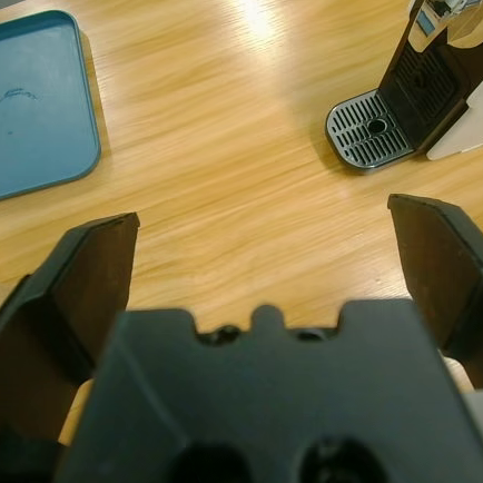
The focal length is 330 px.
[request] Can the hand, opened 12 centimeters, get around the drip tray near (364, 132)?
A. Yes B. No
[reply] A. Yes
